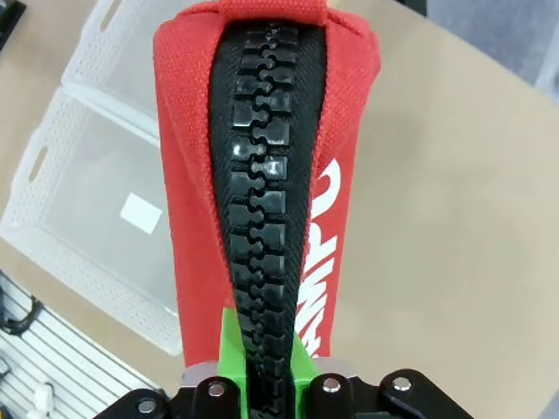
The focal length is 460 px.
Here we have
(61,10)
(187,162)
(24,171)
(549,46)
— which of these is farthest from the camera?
(549,46)

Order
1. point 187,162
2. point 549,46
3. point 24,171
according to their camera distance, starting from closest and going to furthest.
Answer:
point 187,162
point 24,171
point 549,46

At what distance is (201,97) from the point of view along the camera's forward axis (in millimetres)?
101

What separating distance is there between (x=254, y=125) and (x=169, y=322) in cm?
50.8

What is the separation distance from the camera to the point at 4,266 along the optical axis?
609mm

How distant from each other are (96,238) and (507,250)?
534mm

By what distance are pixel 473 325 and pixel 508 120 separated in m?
0.260

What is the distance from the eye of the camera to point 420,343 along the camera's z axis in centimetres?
55.1

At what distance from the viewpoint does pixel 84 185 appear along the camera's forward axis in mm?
584

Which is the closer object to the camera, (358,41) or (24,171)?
(358,41)

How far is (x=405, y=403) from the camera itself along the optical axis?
0.098m

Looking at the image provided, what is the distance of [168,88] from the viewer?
108mm

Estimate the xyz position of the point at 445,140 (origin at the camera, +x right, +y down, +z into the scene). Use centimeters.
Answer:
(20.0, -8.2, 53.1)

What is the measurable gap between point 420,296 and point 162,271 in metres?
0.328

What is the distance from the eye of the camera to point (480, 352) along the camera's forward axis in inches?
21.36

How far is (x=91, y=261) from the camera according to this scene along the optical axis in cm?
59.0

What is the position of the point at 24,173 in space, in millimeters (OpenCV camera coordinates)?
(-319, -44, 520)

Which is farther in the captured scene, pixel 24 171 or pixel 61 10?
pixel 61 10

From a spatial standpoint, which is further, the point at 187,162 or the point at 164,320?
the point at 164,320

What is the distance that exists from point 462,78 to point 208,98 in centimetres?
50.3

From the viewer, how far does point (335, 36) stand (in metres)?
0.112

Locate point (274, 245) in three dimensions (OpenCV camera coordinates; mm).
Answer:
(-1, 8, 100)

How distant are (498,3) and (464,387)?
130.2cm
